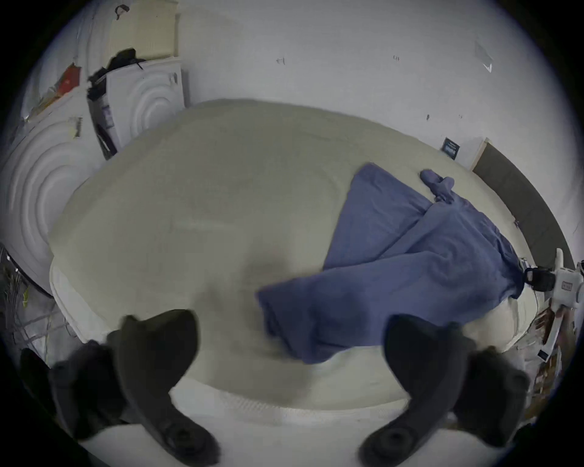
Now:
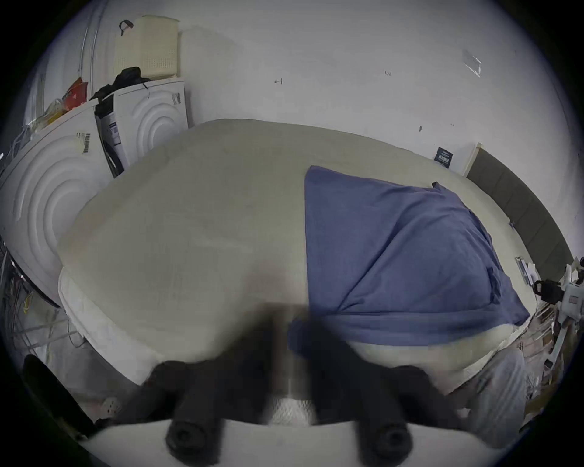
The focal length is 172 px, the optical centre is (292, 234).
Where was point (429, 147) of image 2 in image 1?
[436, 137]
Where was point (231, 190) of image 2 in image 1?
[224, 168]
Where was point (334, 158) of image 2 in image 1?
[338, 139]
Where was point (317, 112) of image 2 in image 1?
[321, 94]
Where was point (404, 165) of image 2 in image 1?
[412, 151]
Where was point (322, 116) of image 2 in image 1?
[326, 98]
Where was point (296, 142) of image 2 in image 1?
[298, 121]
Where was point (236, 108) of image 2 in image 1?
[236, 89]
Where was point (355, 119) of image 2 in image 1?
[361, 103]
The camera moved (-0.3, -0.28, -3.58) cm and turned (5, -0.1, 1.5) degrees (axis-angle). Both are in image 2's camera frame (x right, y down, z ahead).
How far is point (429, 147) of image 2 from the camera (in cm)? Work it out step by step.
In image 1: (436, 137)
Lens distortion: too large to triangulate
Depth: about 89.7 cm
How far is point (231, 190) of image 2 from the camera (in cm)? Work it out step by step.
In image 1: (224, 168)
Lens distortion: too large to triangulate
Depth: about 33.2 cm
